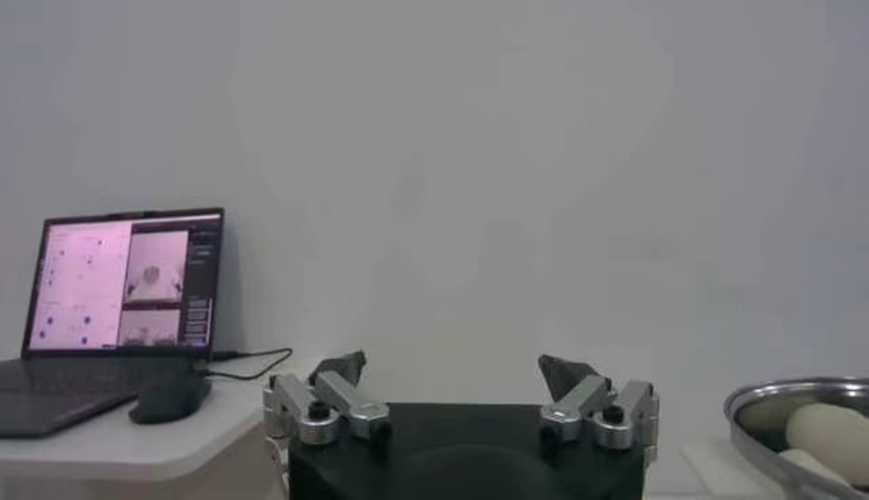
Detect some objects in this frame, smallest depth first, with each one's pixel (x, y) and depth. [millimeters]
1. white egg: [801, 458], 370 mm
2. metal bowl: [758, 415], 449 mm
3. black computer mouse: [175, 398], 485 mm
4. black laptop: [121, 305], 735 mm

